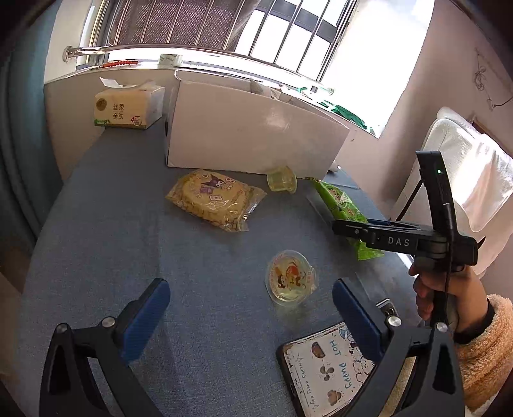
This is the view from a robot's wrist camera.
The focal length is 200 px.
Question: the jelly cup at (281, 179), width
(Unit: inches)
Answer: 1.7 inches

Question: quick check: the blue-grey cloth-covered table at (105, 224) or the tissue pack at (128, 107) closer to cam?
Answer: the blue-grey cloth-covered table

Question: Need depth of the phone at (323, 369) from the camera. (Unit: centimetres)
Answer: 11.3 centimetres

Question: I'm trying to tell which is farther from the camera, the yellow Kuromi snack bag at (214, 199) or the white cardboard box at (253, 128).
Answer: the white cardboard box

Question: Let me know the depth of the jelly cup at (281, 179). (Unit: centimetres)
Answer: 27.0 centimetres

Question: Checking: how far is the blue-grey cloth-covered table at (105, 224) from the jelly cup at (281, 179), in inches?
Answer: 8.9 inches

